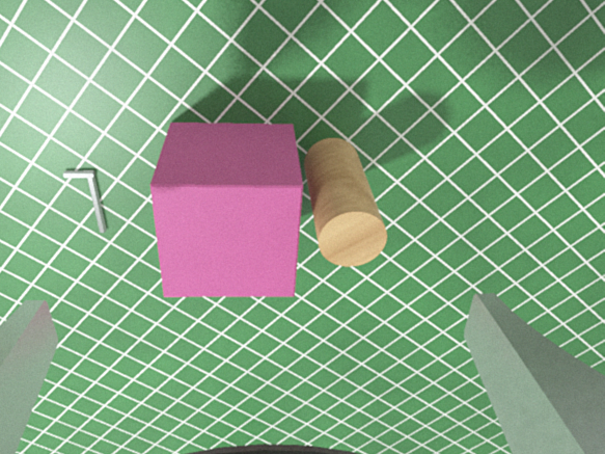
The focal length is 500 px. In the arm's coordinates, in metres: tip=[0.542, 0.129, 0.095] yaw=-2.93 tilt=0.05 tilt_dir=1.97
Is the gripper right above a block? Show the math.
Block: pixel (227, 210)
Going straight down, the gripper lands at: (260, 214)
Offset right in the picture ≈ -0.011 m
Offset up in the picture ≈ 0.001 m
Picture right, in the arm's axes = (cos(yaw), sin(yaw)) = (cos(-2.93), sin(-2.93)) = (-0.978, -0.210)
Picture up, in the arm's axes = (-sin(yaw), cos(yaw)) = (0.210, -0.978)
Move = offset right × picture right + offset up × picture up = -0.011 × (-0.978, -0.210) + 0.001 × (0.210, -0.978) = (0.011, 0.001) m
Target = tip + move = (0.542, 0.129) + (0.011, 0.001) = (0.553, 0.130) m
Distance to move = √(0.011² + 0.001²) = 0.011 m
Lined up (within 0.02 m)? 0.011 < 0.02, so yes
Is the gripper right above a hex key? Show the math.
Hex key: pixel (92, 191)
Going straight down, the gripper lands at: (260, 214)
Offset right in the picture ≈ -0.073 m
Offset up in the picture ≈ -0.019 m (as if seen from straight overhead; perspective puts the point's pixel above the landing spot)
Picture right, in the arm's axes = (cos(yaw), sin(yaw)) = (cos(-2.93), sin(-2.93)) = (-0.978, -0.210)
Picture up, in the arm's axes = (-sin(yaw), cos(yaw)) = (0.210, -0.978)
Move = offset right × picture right + offset up × picture up = -0.073 × (-0.978, -0.210) + (-0.019) × (0.210, -0.978) = (0.067, 0.034) m
Target = tip + move = (0.542, 0.129) + (0.067, 0.034) = (0.609, 0.163) m
Distance to move = √(0.067² + 0.034²) = 0.075 m
Lined up (within 0.02 m)? 0.075 ≥ 0.02, so no
